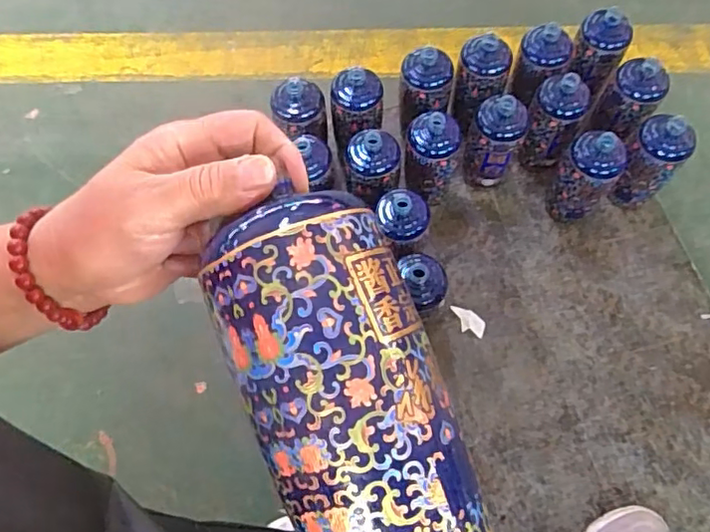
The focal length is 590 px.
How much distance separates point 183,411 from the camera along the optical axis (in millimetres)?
953

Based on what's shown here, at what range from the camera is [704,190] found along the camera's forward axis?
112.0cm

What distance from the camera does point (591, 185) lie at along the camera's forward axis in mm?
859

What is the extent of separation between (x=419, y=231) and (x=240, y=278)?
0.596 metres

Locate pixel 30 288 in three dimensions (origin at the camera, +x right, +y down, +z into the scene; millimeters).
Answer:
(-145, 10, 264)

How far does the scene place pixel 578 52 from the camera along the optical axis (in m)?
0.926

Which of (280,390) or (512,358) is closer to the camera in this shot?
(280,390)

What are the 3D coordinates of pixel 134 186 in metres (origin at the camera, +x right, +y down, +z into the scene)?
(-0.093, -0.033, 0.249)

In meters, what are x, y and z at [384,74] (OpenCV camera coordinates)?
(0.062, -0.397, 1.215)

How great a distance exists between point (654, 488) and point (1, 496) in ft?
2.765

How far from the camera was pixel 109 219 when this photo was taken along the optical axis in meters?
0.248

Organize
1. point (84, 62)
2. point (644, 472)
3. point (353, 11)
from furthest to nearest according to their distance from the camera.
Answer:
point (353, 11), point (84, 62), point (644, 472)

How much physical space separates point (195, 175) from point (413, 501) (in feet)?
0.520

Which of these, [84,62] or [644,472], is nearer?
[644,472]

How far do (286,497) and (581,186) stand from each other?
2.506ft

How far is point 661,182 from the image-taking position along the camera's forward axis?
89.6 centimetres

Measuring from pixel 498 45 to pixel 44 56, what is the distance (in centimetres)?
93.4

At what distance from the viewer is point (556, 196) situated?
35.73 inches

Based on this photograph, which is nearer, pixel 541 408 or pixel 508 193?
pixel 541 408

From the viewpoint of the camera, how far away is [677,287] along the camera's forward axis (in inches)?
36.75

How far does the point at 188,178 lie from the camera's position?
0.250 meters

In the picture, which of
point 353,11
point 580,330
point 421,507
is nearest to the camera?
point 421,507

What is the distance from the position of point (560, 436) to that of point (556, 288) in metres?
0.232
